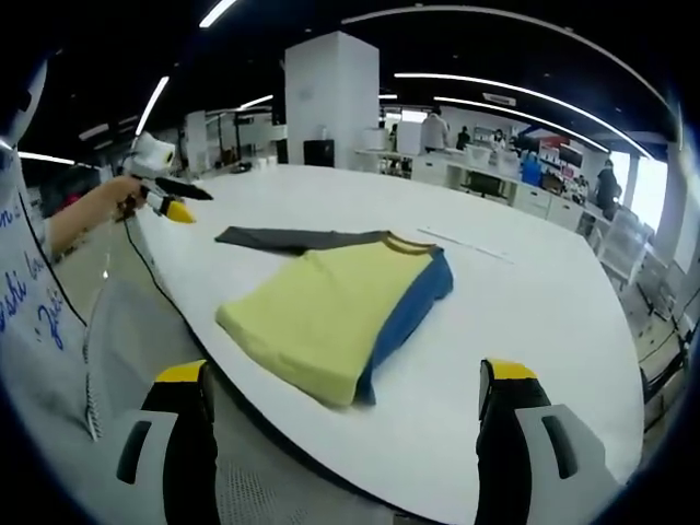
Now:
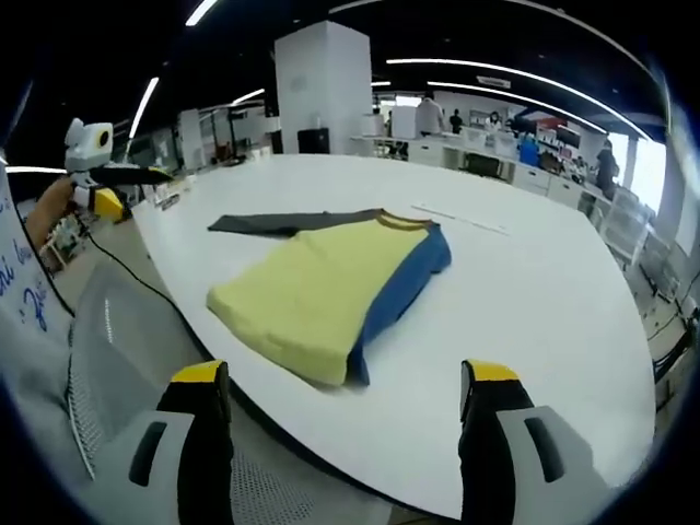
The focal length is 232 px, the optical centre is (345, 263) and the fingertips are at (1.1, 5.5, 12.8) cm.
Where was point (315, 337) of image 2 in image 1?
[326, 359]
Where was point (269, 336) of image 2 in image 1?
[281, 356]
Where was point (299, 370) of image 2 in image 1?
[311, 390]
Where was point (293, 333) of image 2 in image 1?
[305, 354]
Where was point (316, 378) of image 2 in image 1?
[327, 399]
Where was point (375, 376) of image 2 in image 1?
[381, 397]
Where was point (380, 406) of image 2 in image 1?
[387, 424]
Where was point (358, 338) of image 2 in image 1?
[368, 361]
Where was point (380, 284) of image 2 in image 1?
[388, 309]
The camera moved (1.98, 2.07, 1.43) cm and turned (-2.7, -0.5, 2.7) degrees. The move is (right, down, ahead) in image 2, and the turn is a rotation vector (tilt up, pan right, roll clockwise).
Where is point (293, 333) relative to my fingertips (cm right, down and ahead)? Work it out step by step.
Match in image 1: (305, 354)
Lens distortion: small
With the camera's turn undone = (305, 354) rotated by (2.7, 0.5, -2.7) degrees = (312, 343)
Shift in x = 312 − 293 = 19 px
Pixels from centre = 312 − 345 = -33 px
Depth = (focal length × move right − pixels from centre × move ahead) ÷ shift = (232 × 1.98 − (-33) × 1.43) ÷ 19 = (459.36 − (-47.19)) ÷ 19 = 506.55 ÷ 19 = 26.7 cm
Right of the camera ≈ -6.2 cm
Down from the camera ≈ 8.4 cm
Offset = (right, down, depth) − fingertips = (-6.2, 8.4, 26.7) − (1.1, 5.5, 12.8) = (-7.3, 2.9, 13.9) cm
If I closed now, would that point be between the fingertips? no
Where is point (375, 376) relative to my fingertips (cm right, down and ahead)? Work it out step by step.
Match in image 1: (381, 397)
Lens distortion: too large to triangulate
Depth ≈ 22.9 cm
Right of the camera ≈ 3.3 cm
Down from the camera ≈ 12.4 cm
Offset = (right, down, depth) − fingertips = (3.3, 12.4, 22.9) − (1.1, 5.5, 12.8) = (2.2, 6.9, 10.1) cm
If I closed now, would that point be between the fingertips? no
